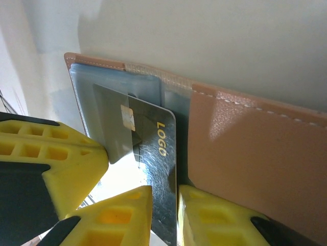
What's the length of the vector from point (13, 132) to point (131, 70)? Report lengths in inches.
about 3.2 inches
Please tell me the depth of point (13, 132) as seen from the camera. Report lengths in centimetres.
about 11.5 centimetres
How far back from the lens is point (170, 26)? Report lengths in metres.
about 0.072 metres
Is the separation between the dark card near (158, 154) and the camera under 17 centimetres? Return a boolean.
true
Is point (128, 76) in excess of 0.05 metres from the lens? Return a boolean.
true
